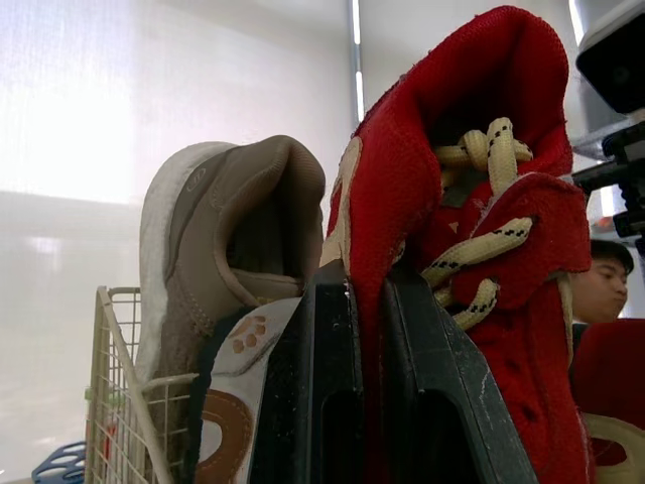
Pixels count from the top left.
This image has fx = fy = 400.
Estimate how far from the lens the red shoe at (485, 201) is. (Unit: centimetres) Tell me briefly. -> The red shoe at (485, 201) appears at a camera distance of 9.2 centimeters.
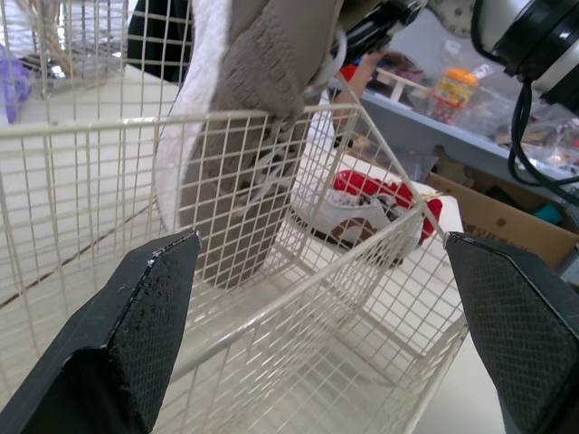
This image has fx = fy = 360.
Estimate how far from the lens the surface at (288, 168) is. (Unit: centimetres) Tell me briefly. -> The surface at (288, 168) appears at a camera distance of 25.1 centimeters.
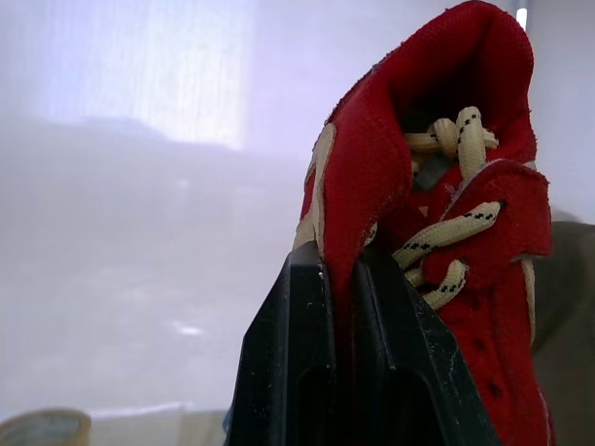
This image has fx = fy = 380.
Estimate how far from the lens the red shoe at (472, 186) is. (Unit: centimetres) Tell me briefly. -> The red shoe at (472, 186) appears at a camera distance of 8.8 centimeters.
